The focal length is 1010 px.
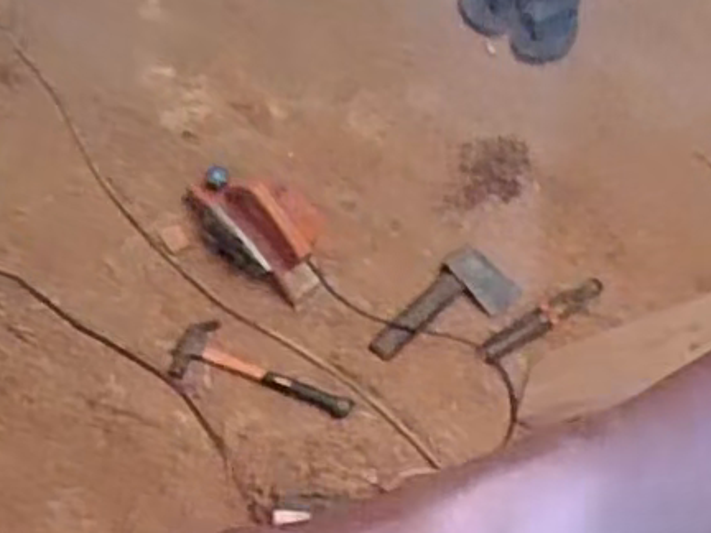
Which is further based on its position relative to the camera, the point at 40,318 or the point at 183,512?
the point at 40,318

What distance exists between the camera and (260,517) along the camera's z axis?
136.1cm

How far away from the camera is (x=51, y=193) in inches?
64.49

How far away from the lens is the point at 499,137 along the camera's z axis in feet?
5.852

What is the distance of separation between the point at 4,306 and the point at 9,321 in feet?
0.094

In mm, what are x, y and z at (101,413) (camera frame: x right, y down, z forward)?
(-371, 215, 1456)

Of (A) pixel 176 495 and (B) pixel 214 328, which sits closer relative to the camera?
(A) pixel 176 495

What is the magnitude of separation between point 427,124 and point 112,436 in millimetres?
768

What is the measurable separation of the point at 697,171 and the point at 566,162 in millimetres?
240

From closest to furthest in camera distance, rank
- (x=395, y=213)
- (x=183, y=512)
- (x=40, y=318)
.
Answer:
(x=183, y=512) → (x=40, y=318) → (x=395, y=213)

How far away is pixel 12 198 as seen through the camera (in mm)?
1627

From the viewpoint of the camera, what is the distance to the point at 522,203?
1.756 m

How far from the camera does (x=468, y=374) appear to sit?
1.522 m

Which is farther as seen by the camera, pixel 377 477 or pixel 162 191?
pixel 162 191

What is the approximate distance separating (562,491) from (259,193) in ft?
3.999

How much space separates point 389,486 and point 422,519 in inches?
43.65

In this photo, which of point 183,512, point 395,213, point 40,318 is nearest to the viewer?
point 183,512

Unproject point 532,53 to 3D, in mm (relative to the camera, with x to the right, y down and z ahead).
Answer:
(331, -400, 1903)

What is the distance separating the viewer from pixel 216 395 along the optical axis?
1.479 metres

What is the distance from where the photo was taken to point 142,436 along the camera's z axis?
1.443 metres

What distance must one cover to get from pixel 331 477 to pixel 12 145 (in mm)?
790

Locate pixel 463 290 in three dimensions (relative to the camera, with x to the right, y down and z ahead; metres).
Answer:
(0.169, 0.037, 1.589)

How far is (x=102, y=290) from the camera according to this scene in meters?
1.559
